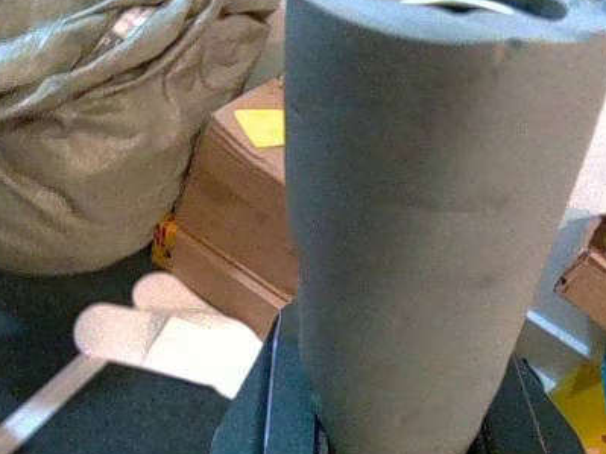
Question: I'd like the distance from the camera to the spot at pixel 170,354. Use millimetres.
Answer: 890 mm

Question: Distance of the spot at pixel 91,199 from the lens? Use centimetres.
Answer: 77.5 cm

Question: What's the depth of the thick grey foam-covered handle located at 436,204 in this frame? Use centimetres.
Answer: 6.1 cm

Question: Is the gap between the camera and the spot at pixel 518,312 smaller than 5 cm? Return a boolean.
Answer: false

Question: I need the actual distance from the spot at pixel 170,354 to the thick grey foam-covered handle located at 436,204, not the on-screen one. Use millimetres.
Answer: 874 mm

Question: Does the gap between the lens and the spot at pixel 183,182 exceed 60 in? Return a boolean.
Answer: false

